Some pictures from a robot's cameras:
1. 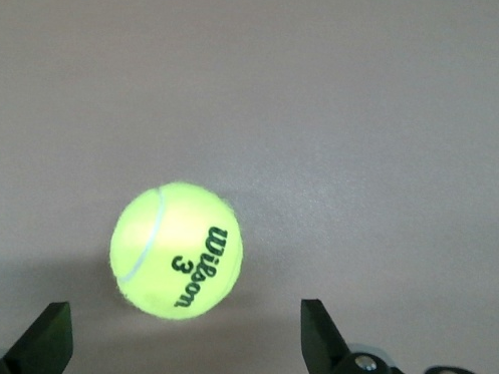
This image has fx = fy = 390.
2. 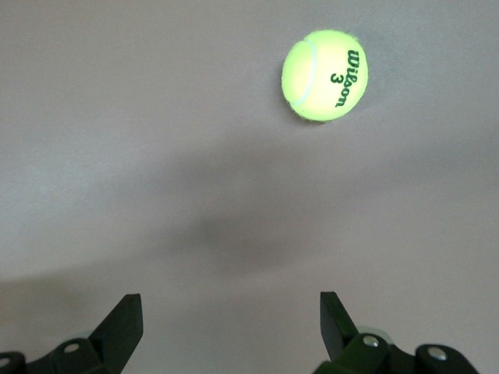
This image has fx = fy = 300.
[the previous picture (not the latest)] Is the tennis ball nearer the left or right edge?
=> Left
